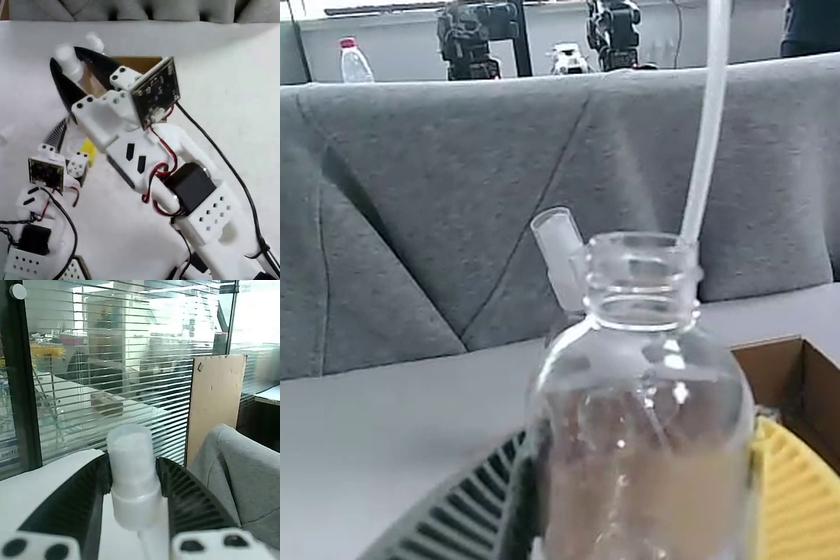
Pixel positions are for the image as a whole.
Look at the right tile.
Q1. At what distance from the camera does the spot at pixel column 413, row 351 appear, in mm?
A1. 462 mm.

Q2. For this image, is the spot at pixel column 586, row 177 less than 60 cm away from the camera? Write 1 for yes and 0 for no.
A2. 1

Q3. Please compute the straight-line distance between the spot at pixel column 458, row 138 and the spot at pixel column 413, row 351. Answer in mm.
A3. 159 mm.

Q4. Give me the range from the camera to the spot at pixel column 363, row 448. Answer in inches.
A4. 15.6 in.

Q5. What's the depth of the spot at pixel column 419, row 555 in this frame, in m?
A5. 0.088 m.

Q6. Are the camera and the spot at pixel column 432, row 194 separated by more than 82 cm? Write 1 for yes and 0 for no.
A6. 0

